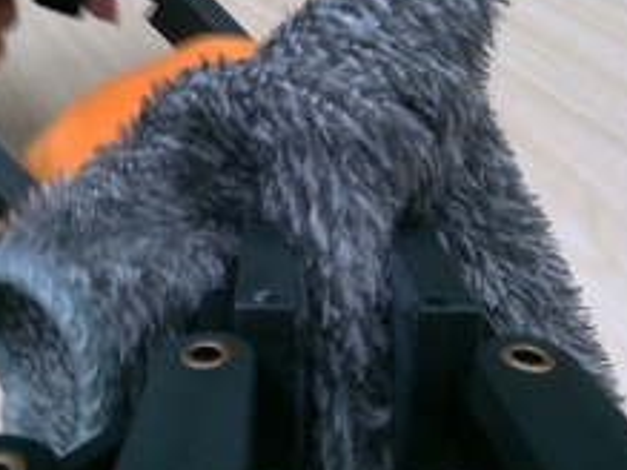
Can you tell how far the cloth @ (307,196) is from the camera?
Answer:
~0.085 m.
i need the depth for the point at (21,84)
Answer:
~0.299 m.
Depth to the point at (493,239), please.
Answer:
~0.100 m.
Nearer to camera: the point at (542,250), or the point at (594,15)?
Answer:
The point at (542,250).
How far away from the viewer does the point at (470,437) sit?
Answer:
~0.072 m.
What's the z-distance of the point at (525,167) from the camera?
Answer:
~0.248 m.
